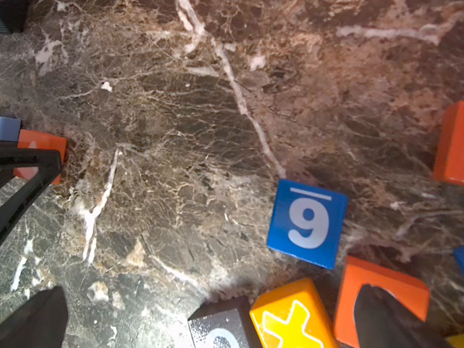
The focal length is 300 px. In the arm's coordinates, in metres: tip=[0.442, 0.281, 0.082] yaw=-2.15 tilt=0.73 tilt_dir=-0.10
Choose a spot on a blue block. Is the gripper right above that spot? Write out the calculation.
Blue block: pixel (309, 212)
Where the gripper would land: (254, 263)
Offset right in the picture ~ 0.029 m
Offset up in the picture ~ 0.026 m
Picture right, in the arm's axes = (cos(yaw), sin(yaw)) = (cos(-2.15), sin(-2.15)) = (-0.547, -0.837)
Picture up, in the arm's axes = (-sin(yaw), cos(yaw)) = (0.837, -0.547)
Move = offset right * picture right + offset up * picture up = 0.029 * (-0.547, -0.837) + 0.026 * (0.837, -0.547) = (0.006, -0.038) m
Goal = tip + move = (0.442, 0.281) + (0.006, -0.038) = (0.448, 0.243) m
Distance to move = sqrt(0.006**2 + (-0.038)**2) = 0.038 m
Lined up (within 0.02 m)? 0.038 >= 0.02, so no
